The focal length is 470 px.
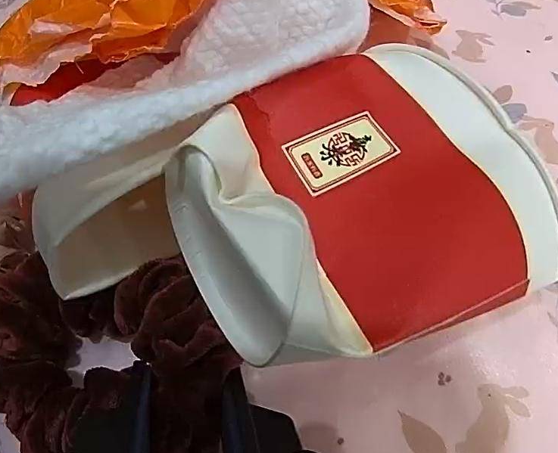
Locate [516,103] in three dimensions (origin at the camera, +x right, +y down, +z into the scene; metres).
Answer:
(0.098, -0.050, 0.168)

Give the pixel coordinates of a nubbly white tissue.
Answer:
[155, 86]

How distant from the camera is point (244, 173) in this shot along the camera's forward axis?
95 mm

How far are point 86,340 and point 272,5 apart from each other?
4.39 inches

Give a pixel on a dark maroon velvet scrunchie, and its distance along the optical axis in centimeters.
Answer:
[58,357], 12.3 centimeters

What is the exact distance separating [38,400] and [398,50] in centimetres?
14.1

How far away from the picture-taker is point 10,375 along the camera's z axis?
0.368ft

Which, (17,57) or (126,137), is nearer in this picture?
(126,137)

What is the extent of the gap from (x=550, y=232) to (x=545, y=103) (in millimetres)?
89

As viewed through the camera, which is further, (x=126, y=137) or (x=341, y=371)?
(x=341, y=371)

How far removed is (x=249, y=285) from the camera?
0.289ft

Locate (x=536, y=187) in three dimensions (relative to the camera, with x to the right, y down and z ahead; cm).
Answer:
(6.7, -1.1, 10.8)

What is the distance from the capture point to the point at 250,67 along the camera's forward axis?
0.103 metres

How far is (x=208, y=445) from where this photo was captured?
0.351ft

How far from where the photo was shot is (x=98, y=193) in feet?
0.316

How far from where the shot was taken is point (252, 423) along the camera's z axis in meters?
0.090

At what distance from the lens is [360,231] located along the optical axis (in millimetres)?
102

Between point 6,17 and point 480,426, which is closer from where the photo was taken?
point 480,426

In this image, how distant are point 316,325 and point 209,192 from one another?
0.103ft
